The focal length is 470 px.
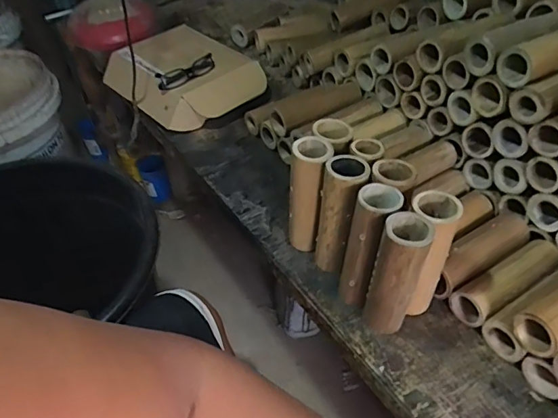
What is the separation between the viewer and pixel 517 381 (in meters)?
0.595

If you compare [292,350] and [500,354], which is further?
[292,350]

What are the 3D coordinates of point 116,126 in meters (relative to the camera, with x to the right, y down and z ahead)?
(-0.501, -0.254, 1.448)

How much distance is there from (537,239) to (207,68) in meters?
0.676

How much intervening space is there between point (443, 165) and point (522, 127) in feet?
0.425

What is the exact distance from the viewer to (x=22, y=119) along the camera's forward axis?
111.0 cm

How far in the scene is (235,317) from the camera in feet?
4.188

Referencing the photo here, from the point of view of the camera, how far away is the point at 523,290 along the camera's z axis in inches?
25.66

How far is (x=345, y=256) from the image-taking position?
0.640 meters

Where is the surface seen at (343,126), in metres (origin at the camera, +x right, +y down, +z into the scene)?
(0.091, -0.117, 0.676)

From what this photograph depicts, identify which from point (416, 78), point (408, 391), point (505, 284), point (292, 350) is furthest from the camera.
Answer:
point (292, 350)

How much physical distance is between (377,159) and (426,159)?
6.76 inches

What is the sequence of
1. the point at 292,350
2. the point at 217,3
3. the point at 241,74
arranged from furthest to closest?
the point at 217,3 > the point at 292,350 > the point at 241,74

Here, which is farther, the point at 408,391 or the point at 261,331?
the point at 261,331

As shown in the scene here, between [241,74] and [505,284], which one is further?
[241,74]

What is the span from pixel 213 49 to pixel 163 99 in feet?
0.596

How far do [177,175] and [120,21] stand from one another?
0.508 m

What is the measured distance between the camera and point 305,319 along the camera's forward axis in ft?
3.718

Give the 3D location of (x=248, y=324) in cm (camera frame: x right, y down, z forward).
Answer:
(-8.0, 30.7, 125.8)

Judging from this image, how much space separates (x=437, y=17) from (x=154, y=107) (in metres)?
0.576

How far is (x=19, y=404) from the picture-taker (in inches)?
9.28

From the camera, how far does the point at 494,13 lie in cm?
81.6

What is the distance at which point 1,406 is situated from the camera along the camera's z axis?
0.751 ft
